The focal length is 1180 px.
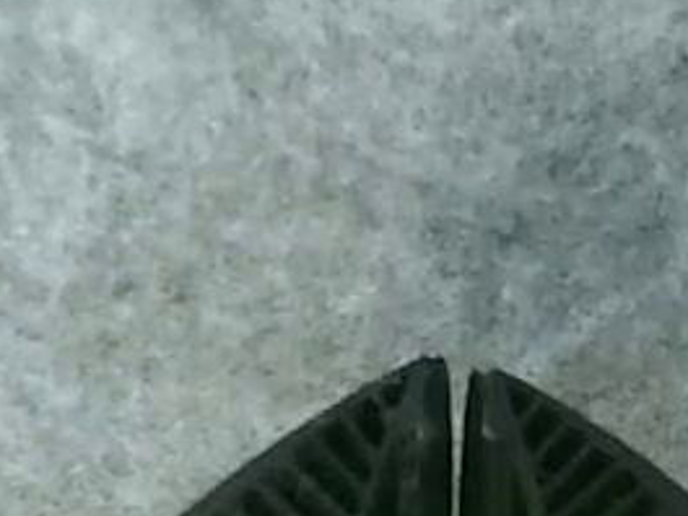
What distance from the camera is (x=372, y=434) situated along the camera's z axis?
121 millimetres

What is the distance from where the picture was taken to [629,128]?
13.1 cm

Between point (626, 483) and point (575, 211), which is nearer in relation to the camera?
point (626, 483)

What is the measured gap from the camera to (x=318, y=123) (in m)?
0.134

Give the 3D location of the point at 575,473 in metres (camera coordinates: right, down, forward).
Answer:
(0.021, 0.020, 0.109)

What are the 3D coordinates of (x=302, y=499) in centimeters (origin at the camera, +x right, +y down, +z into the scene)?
(-0.4, 2.2, 10.8)

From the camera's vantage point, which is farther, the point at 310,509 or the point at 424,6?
the point at 424,6

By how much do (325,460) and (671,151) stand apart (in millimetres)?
53

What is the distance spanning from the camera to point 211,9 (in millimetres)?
131

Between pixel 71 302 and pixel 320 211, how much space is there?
30 millimetres

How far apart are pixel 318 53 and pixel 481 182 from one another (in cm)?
2.4

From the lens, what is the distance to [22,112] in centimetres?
13.6

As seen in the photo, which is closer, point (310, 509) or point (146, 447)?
point (310, 509)

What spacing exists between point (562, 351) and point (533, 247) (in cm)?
1.3

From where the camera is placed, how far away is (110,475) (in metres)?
0.147

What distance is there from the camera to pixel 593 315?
13.7 centimetres

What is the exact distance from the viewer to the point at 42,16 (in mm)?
133

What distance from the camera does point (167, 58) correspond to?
133 mm

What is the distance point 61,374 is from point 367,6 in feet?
0.184

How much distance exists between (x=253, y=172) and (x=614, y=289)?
4.4 cm

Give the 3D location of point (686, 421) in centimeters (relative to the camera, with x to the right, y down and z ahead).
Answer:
(4.2, 2.0, 14.0)
